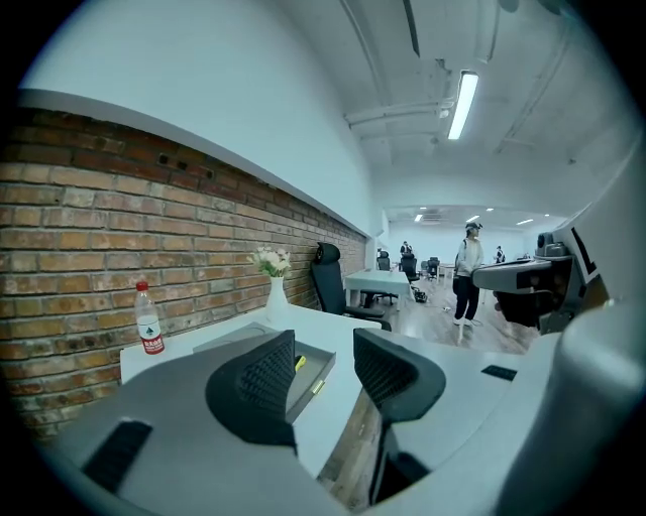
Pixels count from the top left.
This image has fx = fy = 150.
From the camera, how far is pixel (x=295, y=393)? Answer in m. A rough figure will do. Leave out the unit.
0.3
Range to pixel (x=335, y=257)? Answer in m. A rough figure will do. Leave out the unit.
1.3
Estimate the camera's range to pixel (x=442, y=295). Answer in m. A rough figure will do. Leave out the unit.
3.3
